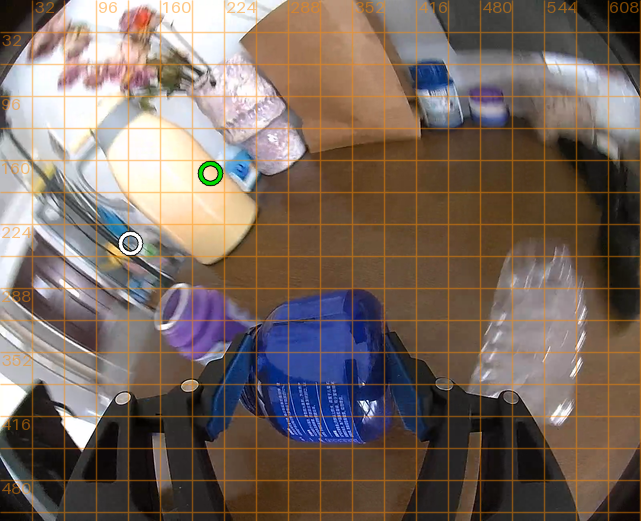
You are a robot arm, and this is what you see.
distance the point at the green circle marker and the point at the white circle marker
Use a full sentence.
The point at the green circle marker and the point at the white circle marker are 179.9 cm apart.
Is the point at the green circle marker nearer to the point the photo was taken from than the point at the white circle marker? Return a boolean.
true
